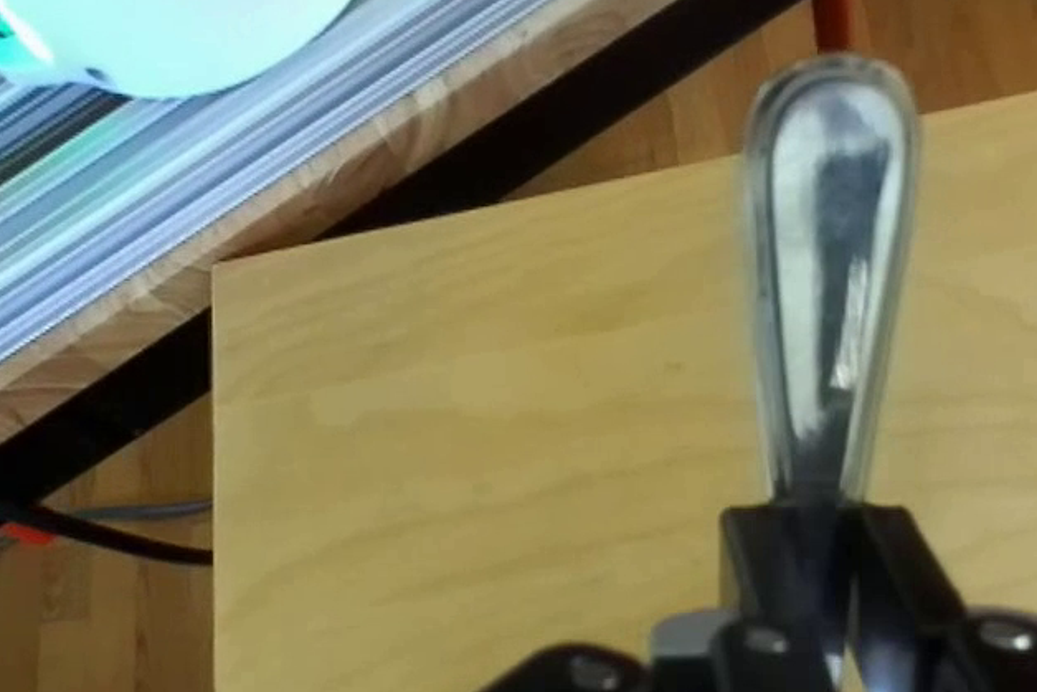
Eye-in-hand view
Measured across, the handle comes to 0.8 inches.
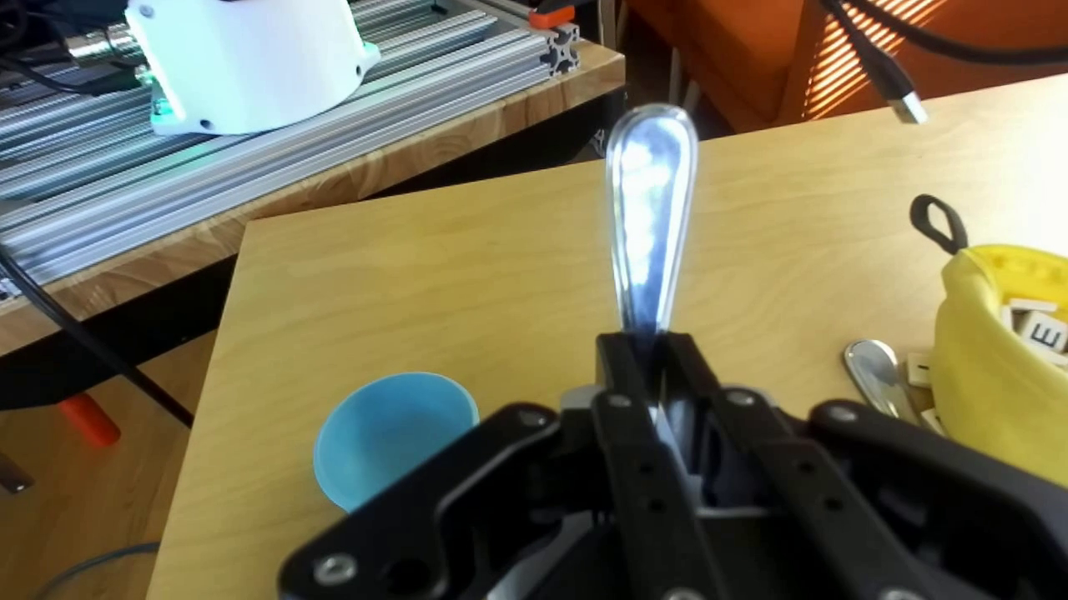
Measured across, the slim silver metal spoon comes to 0.8 inches.
